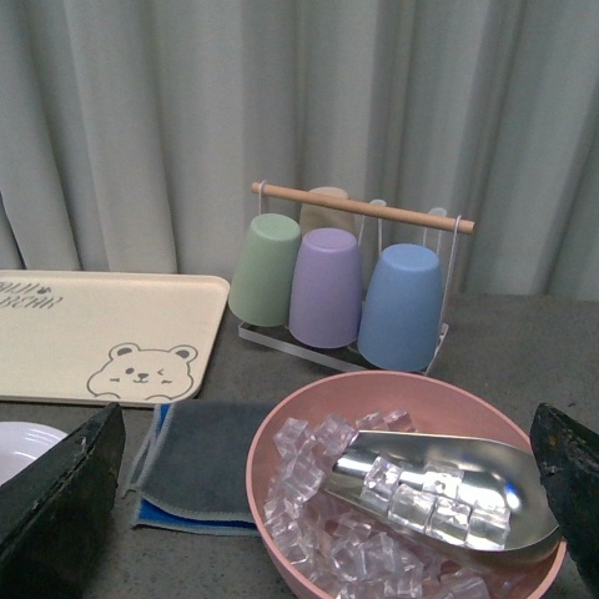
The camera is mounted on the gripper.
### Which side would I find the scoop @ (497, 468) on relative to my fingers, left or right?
right

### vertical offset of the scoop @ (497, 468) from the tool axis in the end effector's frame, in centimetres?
down: 18.0 cm

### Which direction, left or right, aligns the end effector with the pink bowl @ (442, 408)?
right

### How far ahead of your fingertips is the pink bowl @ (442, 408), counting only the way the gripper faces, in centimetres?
22.3 cm

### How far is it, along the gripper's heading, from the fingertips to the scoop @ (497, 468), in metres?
0.147 m

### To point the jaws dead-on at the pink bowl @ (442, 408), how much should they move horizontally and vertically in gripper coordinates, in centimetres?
right: 12.2 cm and down: 19.7 cm

